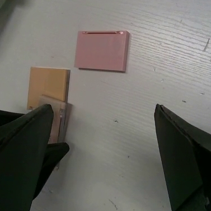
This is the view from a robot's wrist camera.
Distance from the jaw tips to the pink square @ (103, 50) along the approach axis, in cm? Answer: 13.8 centimetres
